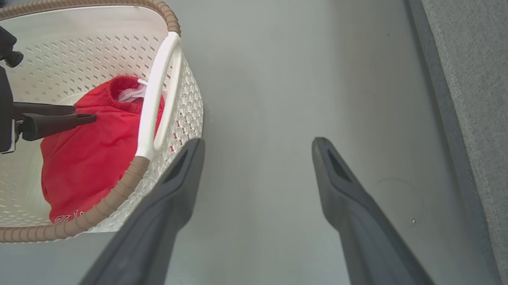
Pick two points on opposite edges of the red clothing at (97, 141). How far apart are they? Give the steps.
Physical size ≈ 15.6 cm
Endpoints: (45, 199), (136, 99)
Apparent size = √((136 - 45)² + (199 - 99)²) = 135 px
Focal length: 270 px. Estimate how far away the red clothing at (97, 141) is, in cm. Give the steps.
Depth = focal length × physical size / apparent size = 270 × 15.6 / 135 = 31.2 cm
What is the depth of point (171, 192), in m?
0.081
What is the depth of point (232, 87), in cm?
38.5
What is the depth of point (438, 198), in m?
0.288
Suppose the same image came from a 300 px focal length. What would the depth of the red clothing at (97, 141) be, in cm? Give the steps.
Depth = focal length × physical size / apparent size = 300 × 15.6 / 135 = 34.7 cm
